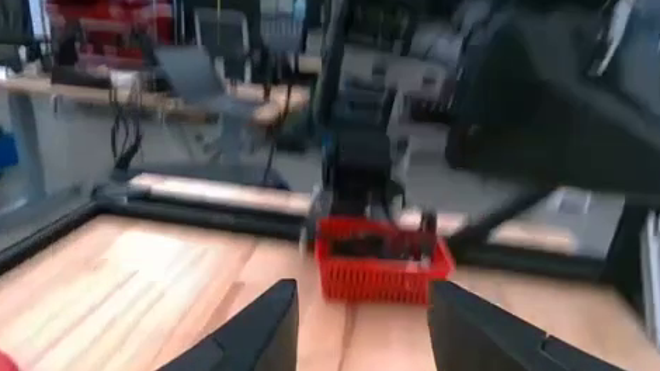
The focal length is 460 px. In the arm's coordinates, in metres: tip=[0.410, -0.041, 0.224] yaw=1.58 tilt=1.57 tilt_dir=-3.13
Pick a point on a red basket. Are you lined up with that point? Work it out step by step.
Red basket: pixel (381, 270)
Going straight down, the gripper lands: below the picture
Error right in the picture ≈ 0.065 m
Error up in the picture ≈ 0.350 m
Picture right, in the arm's axes = (cos(yaw), sin(yaw)) = (cos(1.58), sin(1.58)) = (-0.009, 1.000)
Picture up, in the arm's axes = (-sin(yaw), cos(yaw)) = (-1.000, -0.009)
Move = error right · picture right + error up · picture up = 0.065 · (-0.009, 1.000) + 0.350 · (-1.000, -0.009) = (-0.351, 0.062) m
Goal = tip + move = (0.410, -0.041) + (-0.351, 0.062) = (0.059, 0.021) m
Distance to move = √((-0.351)² + 0.062²) = 0.356 m
Lined up (within 0.02 m)? 0.356 ≥ 0.02, so no
